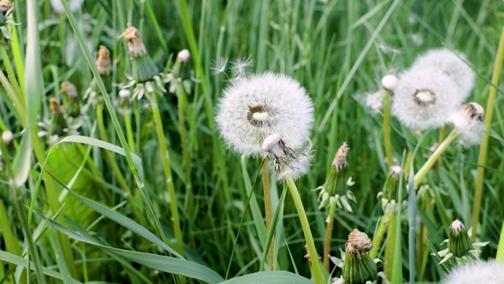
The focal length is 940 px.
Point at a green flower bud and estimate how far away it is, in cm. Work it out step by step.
Location: (459, 240)
Edges: (455, 220), (461, 255)
Apparent span = sqrt((461 - 455)**2 + (255 - 220)**2) = 36 px
Physical span ~ 1.7 cm
Depth = focal length * physical span / apparent span = 940 * 1.7 / 36 = 44.4 cm
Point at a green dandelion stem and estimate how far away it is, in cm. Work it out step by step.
Location: (167, 172)
Edges: (153, 93), (183, 254)
Apparent span = sqrt((183 - 153)**2 + (254 - 93)**2) = 164 px
Physical span ~ 9.2 cm
Depth = focal length * physical span / apparent span = 940 * 9.2 / 164 = 52.7 cm
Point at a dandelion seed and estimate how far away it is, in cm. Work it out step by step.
Location: (264, 113)
Edges: (216, 118), (313, 108)
Apparent span = sqrt((313 - 216)**2 + (118 - 108)**2) = 98 px
Physical span ~ 4.6 cm
Depth = focal length * physical span / apparent span = 940 * 4.6 / 98 = 44.1 cm
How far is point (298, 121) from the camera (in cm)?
44.3
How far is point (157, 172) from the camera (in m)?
0.640
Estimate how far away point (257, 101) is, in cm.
44.6
